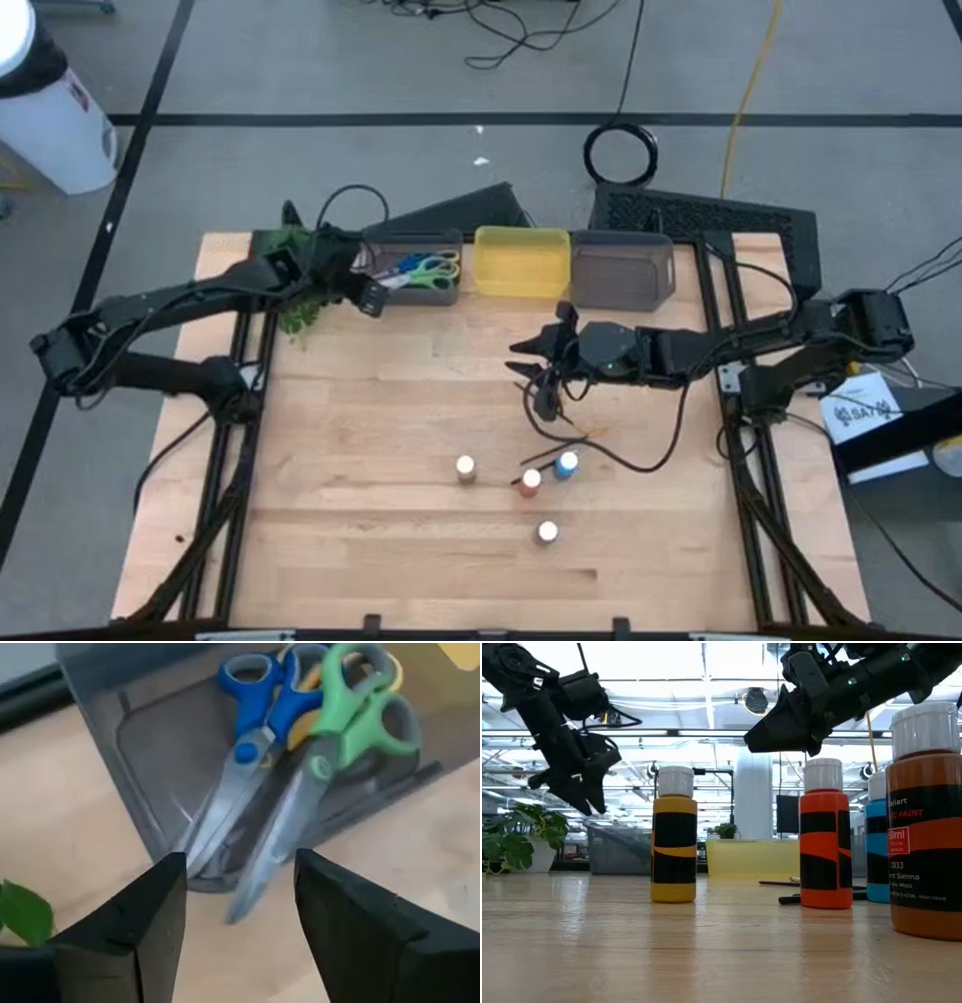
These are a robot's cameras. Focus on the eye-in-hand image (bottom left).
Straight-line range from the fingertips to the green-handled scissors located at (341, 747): 8.4 cm.
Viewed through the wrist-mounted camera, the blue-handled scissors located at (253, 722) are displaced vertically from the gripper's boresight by 2.7 cm up.
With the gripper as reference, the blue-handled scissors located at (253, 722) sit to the right.
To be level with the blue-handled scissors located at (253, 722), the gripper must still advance 8.5 cm.
